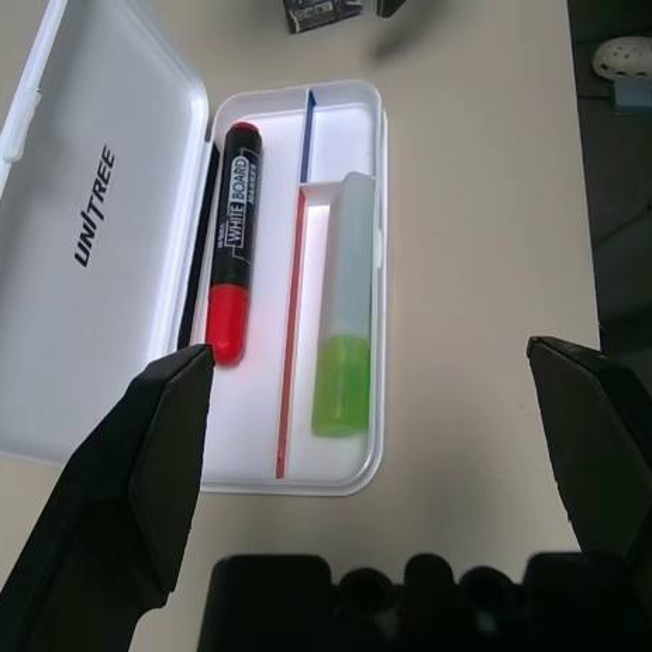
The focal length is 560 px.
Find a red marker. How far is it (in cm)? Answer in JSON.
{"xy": [237, 210], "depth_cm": 25.2}
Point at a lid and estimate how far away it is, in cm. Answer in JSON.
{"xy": [65, 299], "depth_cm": 19.5}
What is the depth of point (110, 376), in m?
0.21
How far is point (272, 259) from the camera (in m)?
0.25
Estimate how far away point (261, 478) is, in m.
0.21
